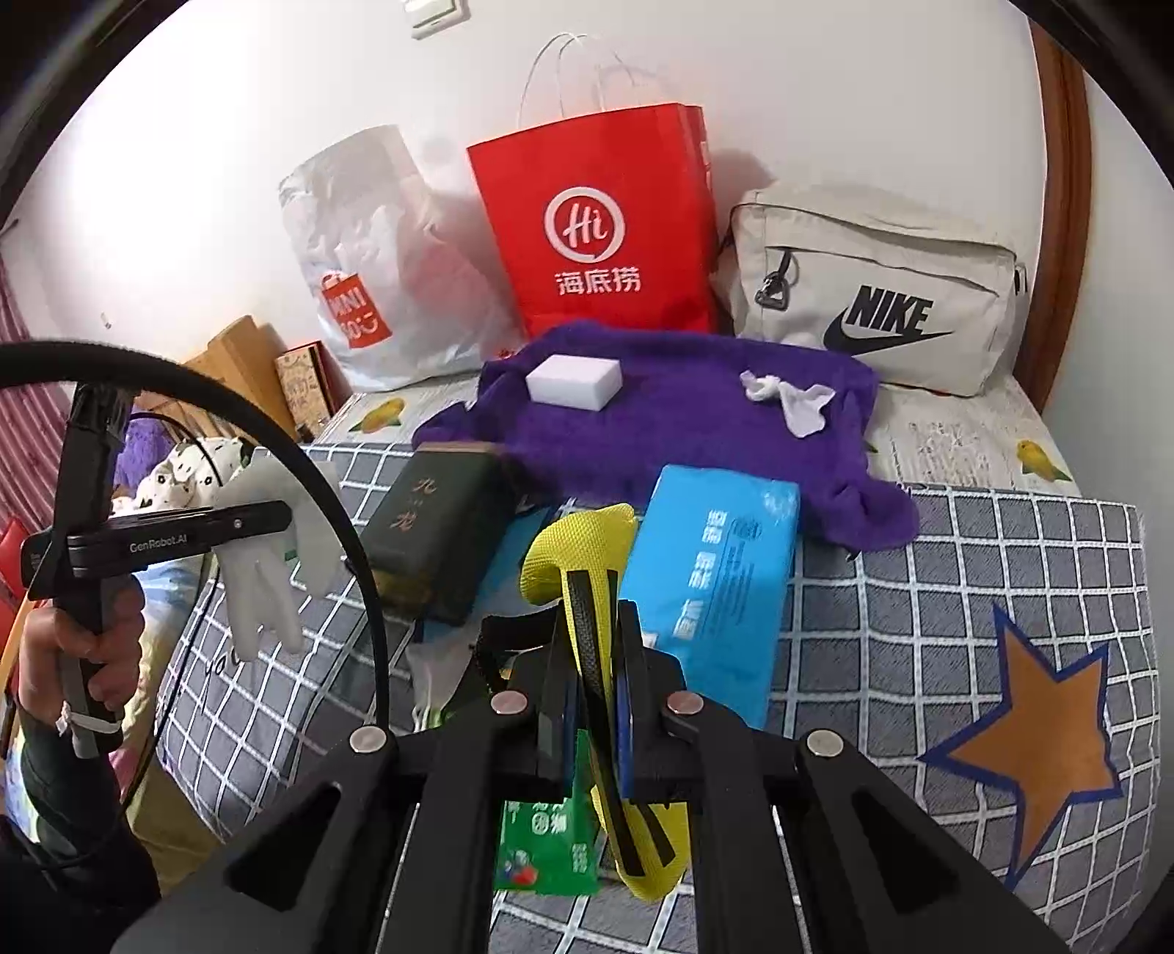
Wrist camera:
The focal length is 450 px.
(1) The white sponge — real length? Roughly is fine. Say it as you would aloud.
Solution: Ten centimetres
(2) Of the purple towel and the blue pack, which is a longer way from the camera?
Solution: The purple towel
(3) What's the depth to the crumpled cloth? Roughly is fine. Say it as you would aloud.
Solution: Thirty-six centimetres
